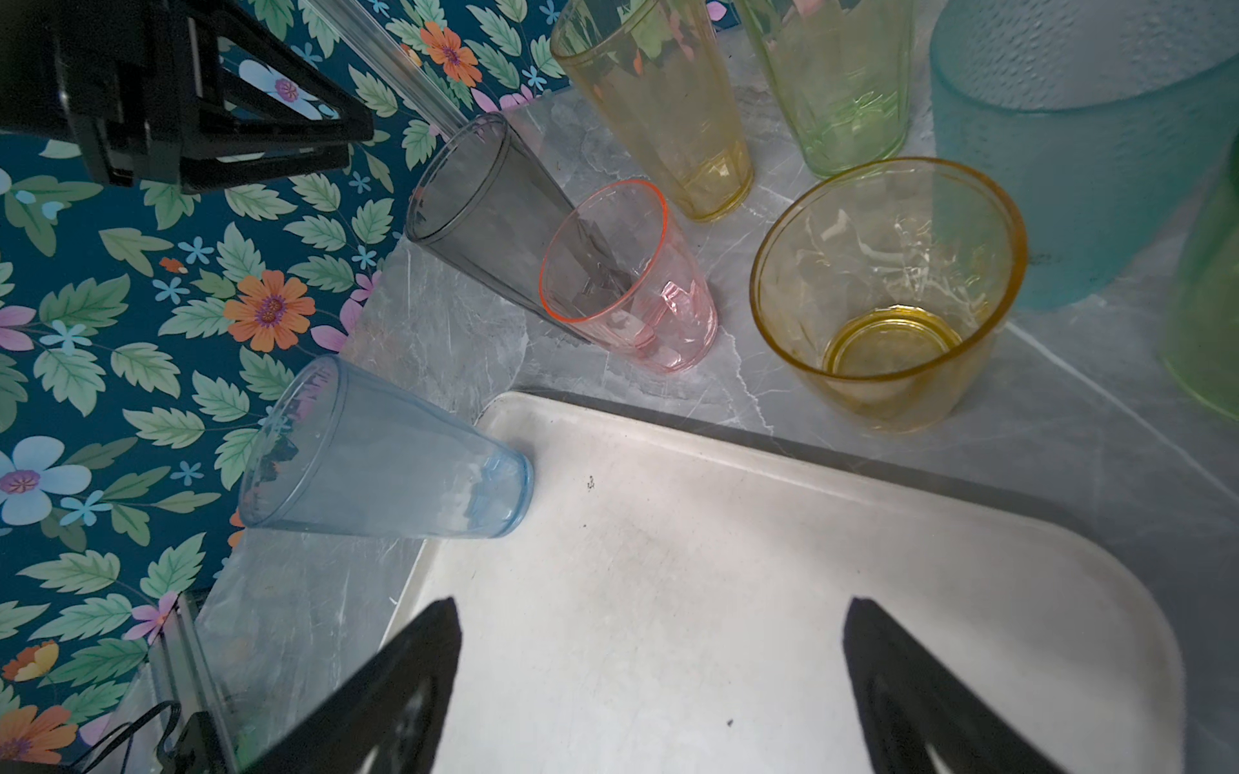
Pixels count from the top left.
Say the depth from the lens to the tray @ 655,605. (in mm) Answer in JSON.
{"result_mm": 232}
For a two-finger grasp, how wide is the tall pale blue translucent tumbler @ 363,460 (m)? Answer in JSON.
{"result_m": 0.078}
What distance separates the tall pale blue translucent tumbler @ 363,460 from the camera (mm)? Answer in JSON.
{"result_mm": 211}
